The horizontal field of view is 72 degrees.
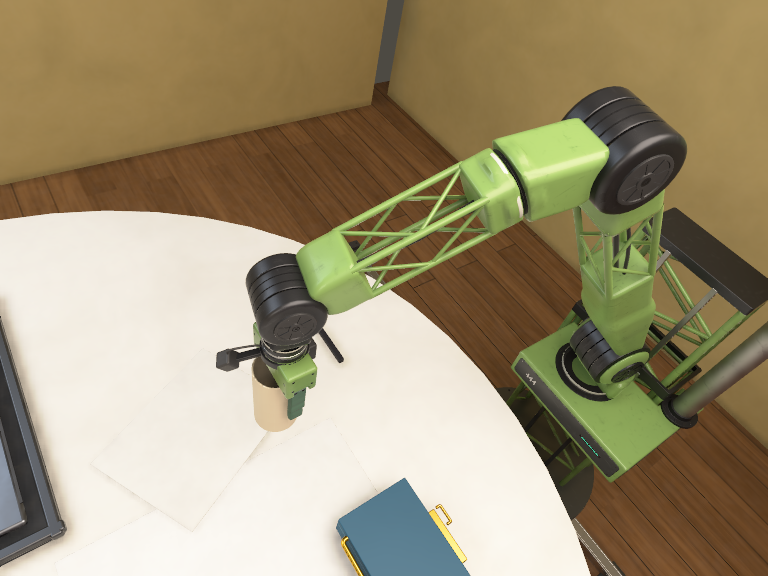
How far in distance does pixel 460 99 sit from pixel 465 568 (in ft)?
8.670

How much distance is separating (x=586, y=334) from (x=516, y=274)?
1.506 metres

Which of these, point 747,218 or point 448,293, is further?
point 448,293

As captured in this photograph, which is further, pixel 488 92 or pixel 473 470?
pixel 488 92

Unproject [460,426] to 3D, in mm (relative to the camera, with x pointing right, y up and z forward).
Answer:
(184, -333, 1271)

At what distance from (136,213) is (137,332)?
429 mm

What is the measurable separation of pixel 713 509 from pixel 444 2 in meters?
2.738

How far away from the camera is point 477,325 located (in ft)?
8.019

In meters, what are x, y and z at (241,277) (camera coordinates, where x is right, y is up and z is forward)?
(-0.392, 0.029, 1.455)

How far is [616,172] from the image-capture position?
2.025 ft

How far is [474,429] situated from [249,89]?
7.817 feet

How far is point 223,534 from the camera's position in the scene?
103.4 centimetres

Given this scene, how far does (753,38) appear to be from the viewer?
1804 mm

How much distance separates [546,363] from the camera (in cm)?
132.2

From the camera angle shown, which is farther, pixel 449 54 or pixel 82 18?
pixel 449 54

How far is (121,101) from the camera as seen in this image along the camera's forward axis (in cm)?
256.6

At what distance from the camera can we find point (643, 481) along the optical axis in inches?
81.61

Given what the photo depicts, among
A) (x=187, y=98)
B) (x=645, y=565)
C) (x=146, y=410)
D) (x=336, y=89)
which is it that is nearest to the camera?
(x=146, y=410)

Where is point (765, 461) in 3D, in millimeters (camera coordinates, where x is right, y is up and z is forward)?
(1602, -729, 2223)

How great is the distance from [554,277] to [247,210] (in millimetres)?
1609

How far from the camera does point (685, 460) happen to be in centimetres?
216.4

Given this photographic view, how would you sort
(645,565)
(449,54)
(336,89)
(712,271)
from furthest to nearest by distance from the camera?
(336,89), (449,54), (645,565), (712,271)

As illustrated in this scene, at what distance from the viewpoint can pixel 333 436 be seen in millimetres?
1200
